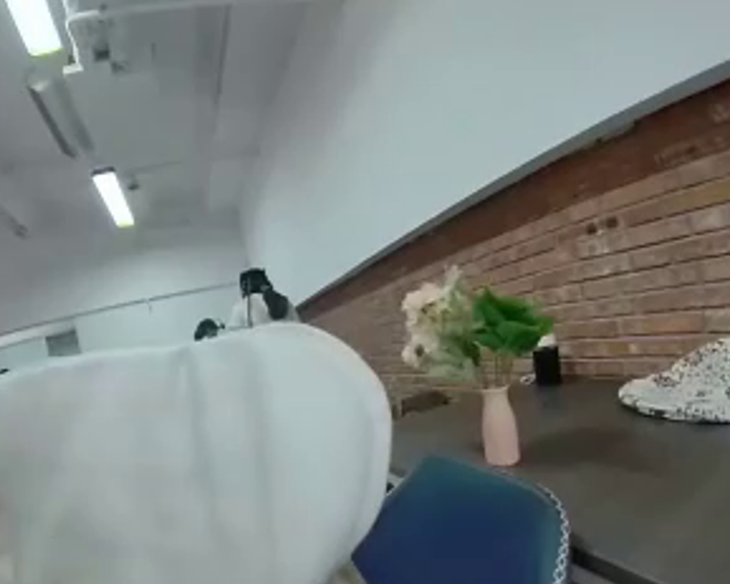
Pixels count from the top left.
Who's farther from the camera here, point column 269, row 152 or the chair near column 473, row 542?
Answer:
point column 269, row 152
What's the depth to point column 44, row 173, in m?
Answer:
3.21m
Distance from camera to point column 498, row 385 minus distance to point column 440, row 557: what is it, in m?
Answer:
0.19m
